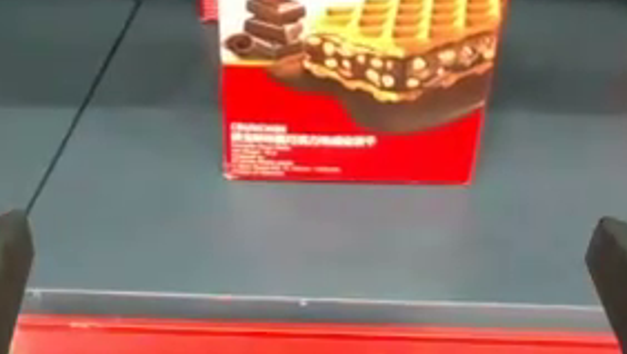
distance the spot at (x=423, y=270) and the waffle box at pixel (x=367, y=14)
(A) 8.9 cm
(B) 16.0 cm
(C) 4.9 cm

(A) 8.9 cm

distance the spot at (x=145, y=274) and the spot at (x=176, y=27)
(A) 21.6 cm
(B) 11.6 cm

(A) 21.6 cm

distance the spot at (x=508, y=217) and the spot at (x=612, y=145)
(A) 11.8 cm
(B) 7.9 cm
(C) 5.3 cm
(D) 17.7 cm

(B) 7.9 cm

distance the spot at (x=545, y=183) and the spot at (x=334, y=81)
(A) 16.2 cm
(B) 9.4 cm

(B) 9.4 cm

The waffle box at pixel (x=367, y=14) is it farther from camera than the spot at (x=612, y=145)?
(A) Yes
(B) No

(B) No

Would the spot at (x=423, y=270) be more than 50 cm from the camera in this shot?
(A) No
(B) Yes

(A) No

